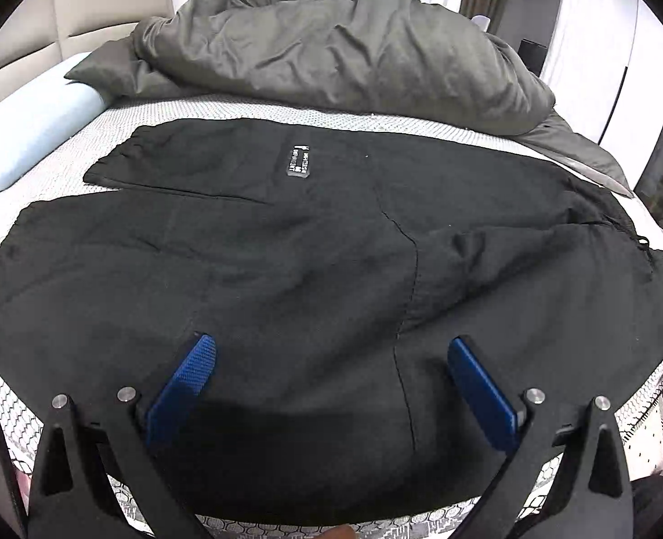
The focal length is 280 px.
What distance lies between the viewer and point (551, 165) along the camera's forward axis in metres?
0.365

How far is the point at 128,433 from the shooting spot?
4.8cm

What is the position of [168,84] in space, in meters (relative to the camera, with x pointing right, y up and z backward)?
(-0.316, 0.353, -0.378)

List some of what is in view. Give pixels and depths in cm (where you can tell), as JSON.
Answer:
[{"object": "pale pillow", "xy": [31, 128]}, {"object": "pants", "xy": [321, 259]}, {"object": "bed", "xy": [230, 108], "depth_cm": 39.1}, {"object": "small label", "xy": [299, 162], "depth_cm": 26.7}, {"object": "grey duvet", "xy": [348, 46], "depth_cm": 37.8}]

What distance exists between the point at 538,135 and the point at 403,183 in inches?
21.72

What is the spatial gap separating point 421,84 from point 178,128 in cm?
40.6

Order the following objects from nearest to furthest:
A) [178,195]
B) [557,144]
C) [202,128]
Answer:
[178,195], [202,128], [557,144]

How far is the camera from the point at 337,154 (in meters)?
0.292

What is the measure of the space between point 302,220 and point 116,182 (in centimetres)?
18.7

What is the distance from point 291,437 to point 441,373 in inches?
2.88

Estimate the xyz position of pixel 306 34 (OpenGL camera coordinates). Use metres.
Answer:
(-0.047, 0.435, -0.379)

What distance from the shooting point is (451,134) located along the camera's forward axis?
425mm

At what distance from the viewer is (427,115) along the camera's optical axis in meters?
0.447

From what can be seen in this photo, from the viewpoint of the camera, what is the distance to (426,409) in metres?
0.107

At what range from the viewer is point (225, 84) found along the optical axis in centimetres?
38.6

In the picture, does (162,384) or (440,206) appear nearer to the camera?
(162,384)

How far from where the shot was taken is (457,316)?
141mm

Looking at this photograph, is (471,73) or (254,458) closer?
(254,458)
